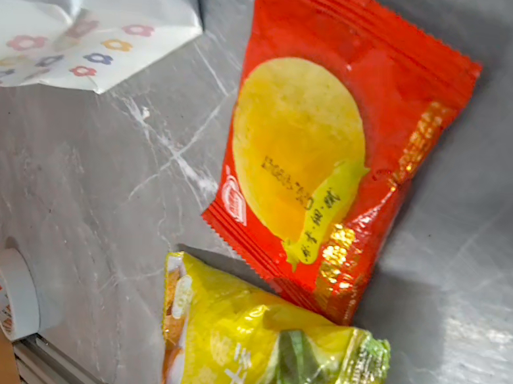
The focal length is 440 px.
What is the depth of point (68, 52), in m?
0.193
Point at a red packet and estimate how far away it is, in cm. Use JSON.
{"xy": [356, 90], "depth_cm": 13.4}
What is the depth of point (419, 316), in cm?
14.8
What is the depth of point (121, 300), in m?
0.315
